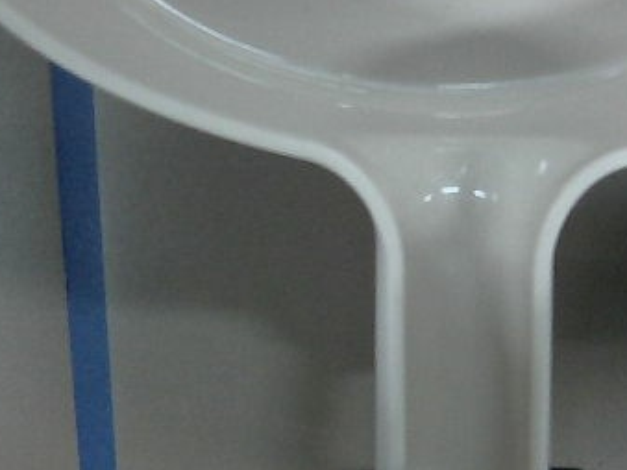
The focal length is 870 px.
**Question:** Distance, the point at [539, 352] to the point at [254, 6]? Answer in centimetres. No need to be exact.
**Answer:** 11

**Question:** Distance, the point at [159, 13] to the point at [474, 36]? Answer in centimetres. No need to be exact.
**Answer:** 7

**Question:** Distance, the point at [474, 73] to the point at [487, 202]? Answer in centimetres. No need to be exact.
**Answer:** 6

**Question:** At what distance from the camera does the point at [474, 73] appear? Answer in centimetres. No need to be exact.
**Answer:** 21

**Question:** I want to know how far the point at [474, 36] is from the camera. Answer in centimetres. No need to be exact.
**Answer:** 20

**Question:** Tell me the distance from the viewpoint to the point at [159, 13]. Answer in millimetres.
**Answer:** 202

